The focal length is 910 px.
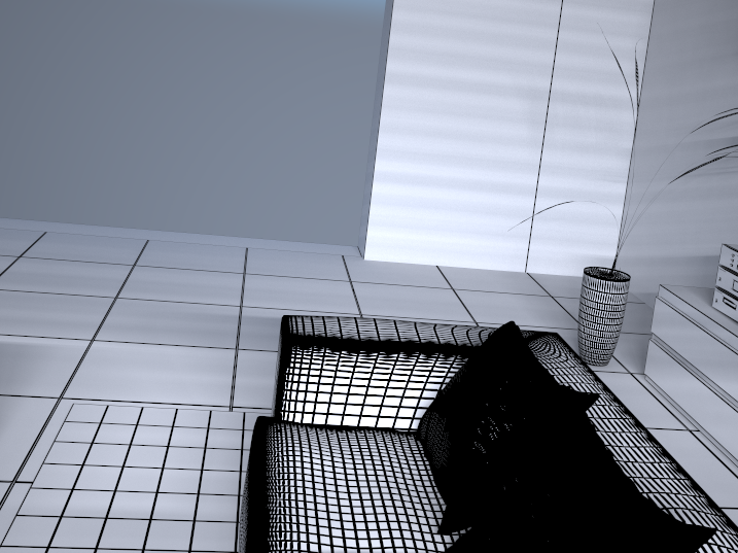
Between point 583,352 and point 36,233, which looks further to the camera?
point 36,233

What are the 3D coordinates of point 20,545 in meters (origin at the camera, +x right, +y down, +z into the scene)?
(-0.90, 0.68, 2.51)

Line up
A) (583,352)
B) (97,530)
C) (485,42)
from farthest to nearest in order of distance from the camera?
(485,42) → (583,352) → (97,530)

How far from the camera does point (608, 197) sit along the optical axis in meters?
5.86

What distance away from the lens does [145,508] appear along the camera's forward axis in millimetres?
2740

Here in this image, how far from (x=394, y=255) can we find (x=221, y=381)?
2.32 metres

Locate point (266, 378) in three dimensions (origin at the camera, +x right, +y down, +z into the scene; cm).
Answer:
(-41, 40, 376)

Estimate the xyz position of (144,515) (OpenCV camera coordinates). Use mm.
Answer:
(-629, 662, 2704)

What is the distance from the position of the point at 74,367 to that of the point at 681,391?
2450mm

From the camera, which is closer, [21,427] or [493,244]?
[21,427]

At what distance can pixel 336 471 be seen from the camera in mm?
2417

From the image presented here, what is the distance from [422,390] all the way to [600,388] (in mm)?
514

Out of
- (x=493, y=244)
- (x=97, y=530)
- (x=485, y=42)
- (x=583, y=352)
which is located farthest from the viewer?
(x=493, y=244)

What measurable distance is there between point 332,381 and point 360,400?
0.33ft

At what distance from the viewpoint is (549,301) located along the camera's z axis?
5333 mm

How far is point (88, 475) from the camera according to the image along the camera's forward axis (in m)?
2.88

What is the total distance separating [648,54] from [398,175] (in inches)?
70.1

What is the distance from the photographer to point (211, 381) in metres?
3.67

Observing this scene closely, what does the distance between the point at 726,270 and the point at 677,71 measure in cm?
194

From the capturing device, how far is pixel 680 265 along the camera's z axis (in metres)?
5.08

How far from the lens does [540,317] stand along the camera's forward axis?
16.4 feet

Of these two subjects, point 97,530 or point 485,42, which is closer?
point 97,530

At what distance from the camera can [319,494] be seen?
2285mm
